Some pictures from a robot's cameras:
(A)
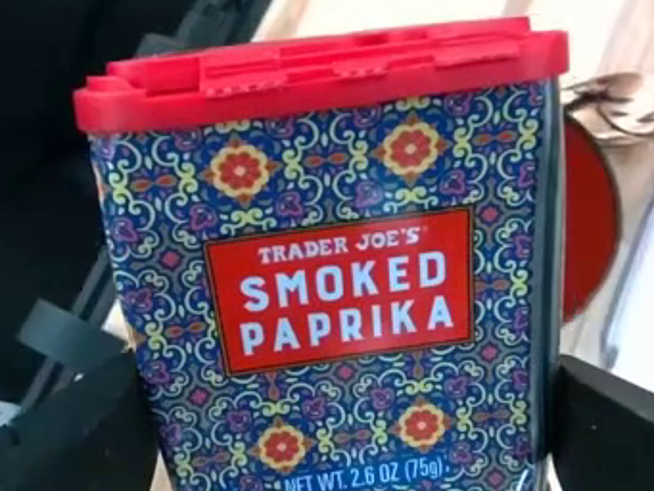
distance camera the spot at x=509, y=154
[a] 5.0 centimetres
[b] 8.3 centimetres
b
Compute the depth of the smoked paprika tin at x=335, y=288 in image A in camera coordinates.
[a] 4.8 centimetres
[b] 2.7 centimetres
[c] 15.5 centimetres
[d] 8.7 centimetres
d
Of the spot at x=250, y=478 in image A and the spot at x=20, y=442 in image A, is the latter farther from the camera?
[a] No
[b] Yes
a
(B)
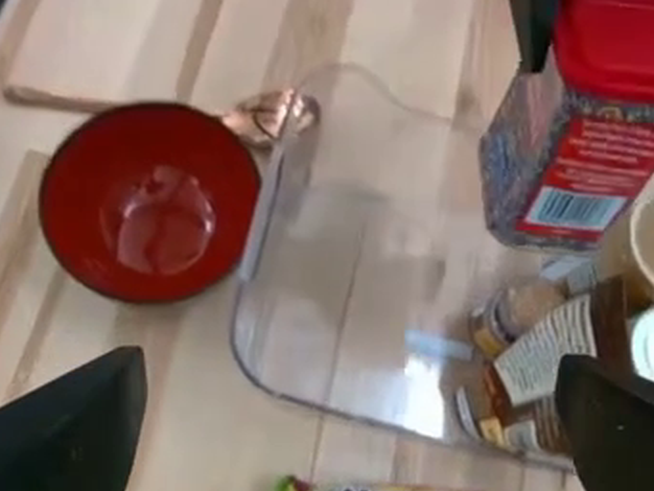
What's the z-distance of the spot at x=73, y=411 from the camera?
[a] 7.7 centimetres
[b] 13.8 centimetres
a
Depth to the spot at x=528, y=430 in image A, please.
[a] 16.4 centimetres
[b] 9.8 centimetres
b
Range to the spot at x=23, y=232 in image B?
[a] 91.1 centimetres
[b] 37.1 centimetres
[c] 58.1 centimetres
b
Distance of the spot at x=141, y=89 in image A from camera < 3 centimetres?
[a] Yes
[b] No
b
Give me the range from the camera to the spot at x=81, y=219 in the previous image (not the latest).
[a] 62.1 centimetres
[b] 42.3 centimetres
a
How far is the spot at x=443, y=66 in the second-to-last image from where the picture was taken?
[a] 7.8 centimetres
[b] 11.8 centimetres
a
